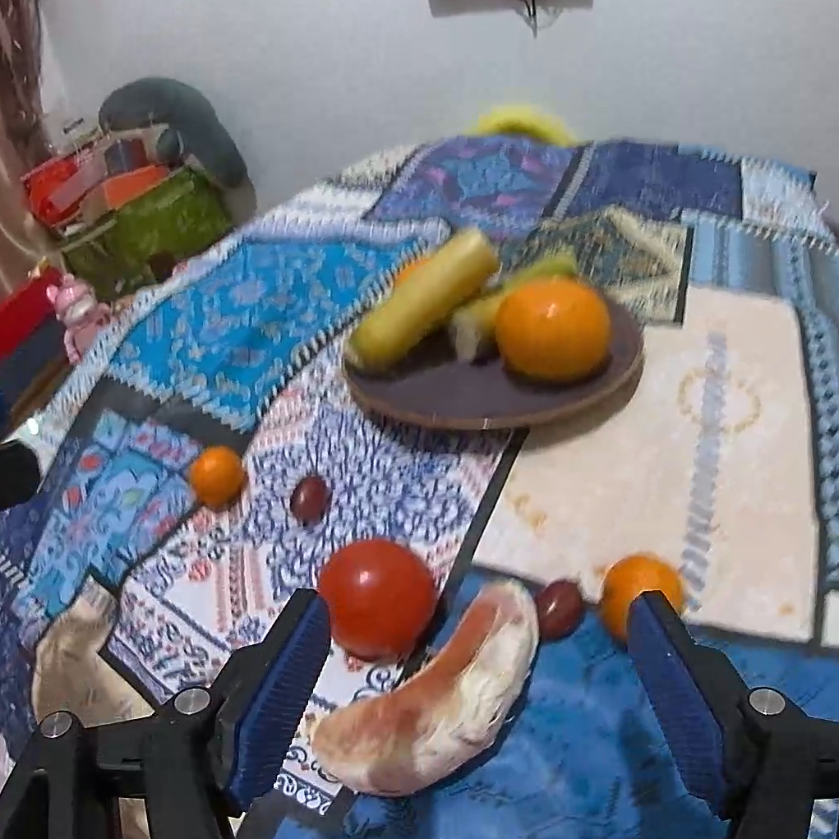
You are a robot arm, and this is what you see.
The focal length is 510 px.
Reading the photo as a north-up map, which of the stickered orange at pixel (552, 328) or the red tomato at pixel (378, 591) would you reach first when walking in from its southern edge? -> the red tomato
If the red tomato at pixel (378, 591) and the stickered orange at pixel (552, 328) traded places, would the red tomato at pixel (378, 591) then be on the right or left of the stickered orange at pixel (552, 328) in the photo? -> right
